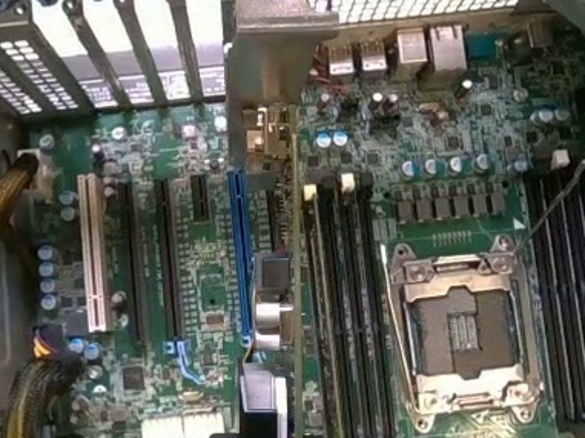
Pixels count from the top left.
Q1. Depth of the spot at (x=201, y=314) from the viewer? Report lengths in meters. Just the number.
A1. 0.327

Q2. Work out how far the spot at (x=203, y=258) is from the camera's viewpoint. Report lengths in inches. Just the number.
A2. 13.1

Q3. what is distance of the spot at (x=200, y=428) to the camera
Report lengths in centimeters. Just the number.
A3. 31.6

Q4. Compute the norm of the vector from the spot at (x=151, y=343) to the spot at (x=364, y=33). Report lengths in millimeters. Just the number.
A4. 200

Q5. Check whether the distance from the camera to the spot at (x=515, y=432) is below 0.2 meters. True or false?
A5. False.

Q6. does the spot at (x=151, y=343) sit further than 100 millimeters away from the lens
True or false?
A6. True.

